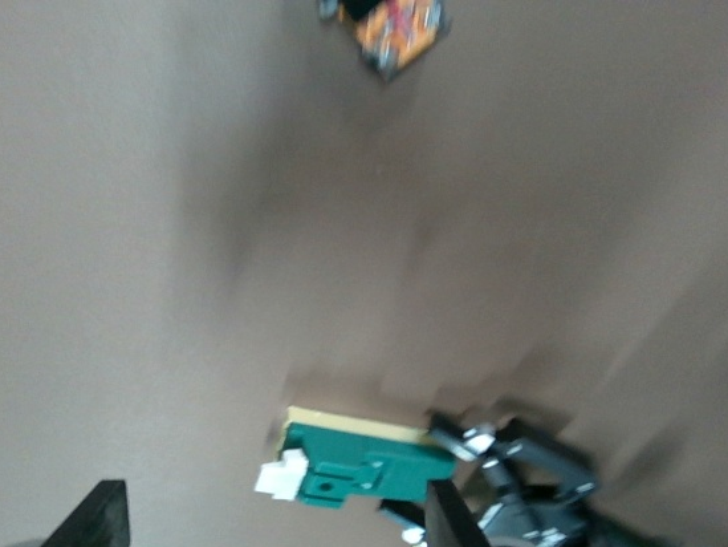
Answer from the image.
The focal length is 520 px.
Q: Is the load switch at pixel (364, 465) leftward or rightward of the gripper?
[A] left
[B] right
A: B
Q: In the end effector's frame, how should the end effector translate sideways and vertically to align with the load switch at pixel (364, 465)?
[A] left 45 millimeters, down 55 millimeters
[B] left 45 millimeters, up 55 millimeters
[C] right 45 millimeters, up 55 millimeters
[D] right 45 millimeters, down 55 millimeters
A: D
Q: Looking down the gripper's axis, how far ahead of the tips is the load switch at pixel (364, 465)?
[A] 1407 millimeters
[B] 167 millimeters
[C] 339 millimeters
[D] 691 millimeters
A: B
